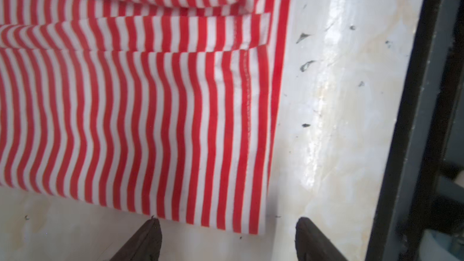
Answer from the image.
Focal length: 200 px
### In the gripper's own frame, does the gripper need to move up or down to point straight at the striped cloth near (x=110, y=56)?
Up.

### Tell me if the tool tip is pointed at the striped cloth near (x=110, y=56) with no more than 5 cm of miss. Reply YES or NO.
NO.

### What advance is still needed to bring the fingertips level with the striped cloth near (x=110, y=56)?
6.3 cm.

